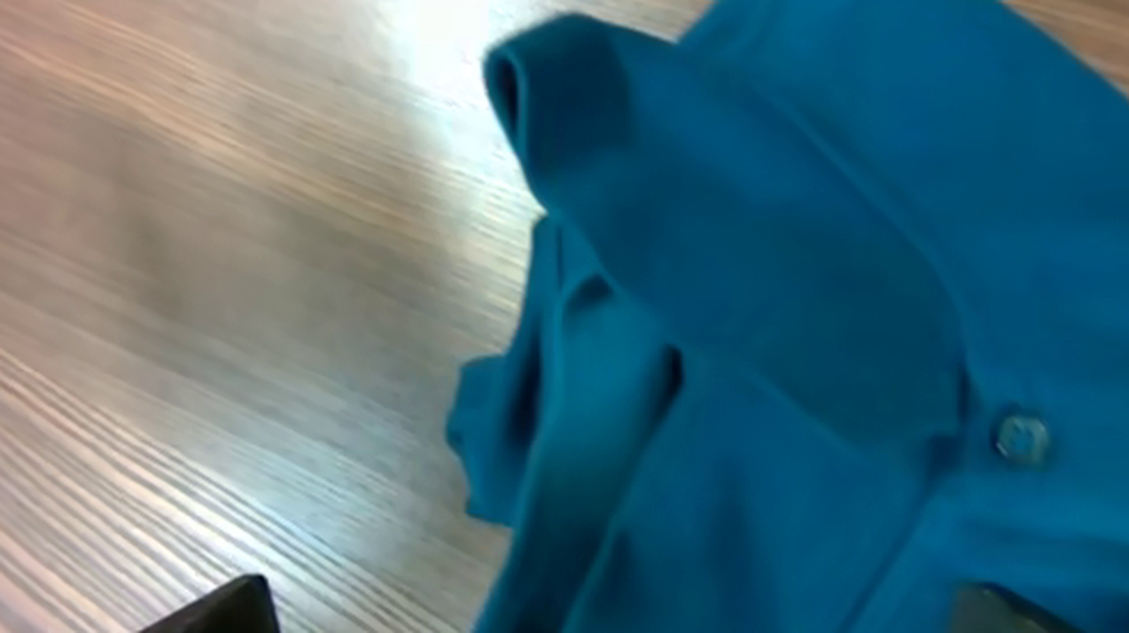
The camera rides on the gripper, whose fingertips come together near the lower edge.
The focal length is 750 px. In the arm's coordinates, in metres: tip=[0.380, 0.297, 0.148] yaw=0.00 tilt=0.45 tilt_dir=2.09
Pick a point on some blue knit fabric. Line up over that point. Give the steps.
Blue knit fabric: pixel (735, 462)
Where the gripper would land: (716, 469)
Offset right in the image ≈ 0.005 m
Offset up in the image ≈ 0.002 m
Image right, in the arm's axes = (cos(yaw), sin(yaw)) = (cos(0.00), sin(0.00)) = (1.000, 0.000)
Image up, in the arm's axes = (-sin(yaw), cos(yaw)) = (0.000, 1.000)
Move = offset right · image right + offset up · image up = 0.005 · (1.000, 0.000) + 0.002 · (0.000, 1.000) = (0.005, 0.002) m
Target = tip + move = (0.380, 0.297) + (0.005, 0.002) = (0.385, 0.299) m
Distance to move = √(0.005² + 0.002²) = 0.005 m
Lined up before moving (within 0.02 m)? 0.005 < 0.02, so yes
